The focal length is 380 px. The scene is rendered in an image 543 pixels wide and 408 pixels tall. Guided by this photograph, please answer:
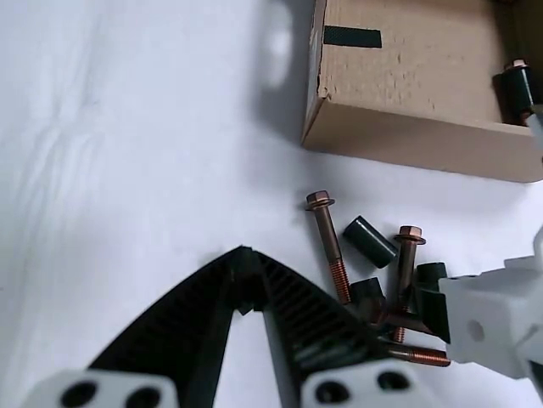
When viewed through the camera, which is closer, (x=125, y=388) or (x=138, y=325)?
(x=125, y=388)

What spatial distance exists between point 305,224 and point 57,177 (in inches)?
6.51

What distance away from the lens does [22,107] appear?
26.2cm

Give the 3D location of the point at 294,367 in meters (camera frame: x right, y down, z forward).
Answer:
(0.005, 0.035, 0.081)

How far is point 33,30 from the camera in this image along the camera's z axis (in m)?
0.28

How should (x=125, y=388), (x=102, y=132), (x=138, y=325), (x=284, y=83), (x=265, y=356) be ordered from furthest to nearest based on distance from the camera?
1. (x=284, y=83)
2. (x=102, y=132)
3. (x=265, y=356)
4. (x=138, y=325)
5. (x=125, y=388)

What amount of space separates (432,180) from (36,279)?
271 mm

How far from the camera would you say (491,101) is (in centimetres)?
31.5

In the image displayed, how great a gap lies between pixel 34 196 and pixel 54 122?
0.05 metres

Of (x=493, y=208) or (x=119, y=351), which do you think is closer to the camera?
(x=119, y=351)

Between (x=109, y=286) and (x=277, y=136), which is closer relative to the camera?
(x=109, y=286)

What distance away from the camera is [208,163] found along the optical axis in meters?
0.27

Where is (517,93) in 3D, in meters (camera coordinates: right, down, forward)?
(0.195, -0.088, 0.307)

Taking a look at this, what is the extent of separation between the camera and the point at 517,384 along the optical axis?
243 millimetres

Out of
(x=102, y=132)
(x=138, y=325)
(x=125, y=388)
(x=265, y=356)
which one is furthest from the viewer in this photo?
(x=102, y=132)

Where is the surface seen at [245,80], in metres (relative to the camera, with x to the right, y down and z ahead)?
(-0.020, -0.094, 0.293)

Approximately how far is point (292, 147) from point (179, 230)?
0.10m

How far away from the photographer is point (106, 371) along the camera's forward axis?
7.8 cm

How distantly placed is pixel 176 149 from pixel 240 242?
8.0cm

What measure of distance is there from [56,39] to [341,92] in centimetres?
21.7

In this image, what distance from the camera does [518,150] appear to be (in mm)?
244

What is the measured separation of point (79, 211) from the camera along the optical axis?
243 mm

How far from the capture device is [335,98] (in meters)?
0.22
